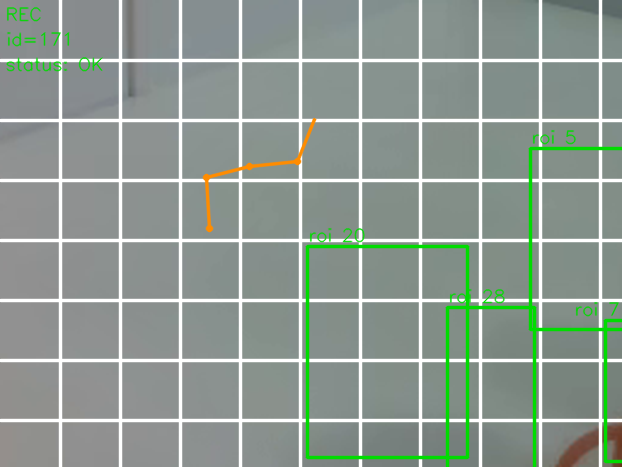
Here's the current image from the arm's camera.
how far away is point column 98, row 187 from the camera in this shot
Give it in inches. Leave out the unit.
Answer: 24.9
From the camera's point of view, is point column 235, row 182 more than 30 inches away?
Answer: no
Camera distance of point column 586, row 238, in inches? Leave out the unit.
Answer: 23.9
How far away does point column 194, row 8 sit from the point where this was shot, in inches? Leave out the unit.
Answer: 30.7
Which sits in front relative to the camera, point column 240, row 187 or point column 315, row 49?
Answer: point column 240, row 187
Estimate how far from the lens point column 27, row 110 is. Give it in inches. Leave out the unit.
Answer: 27.0
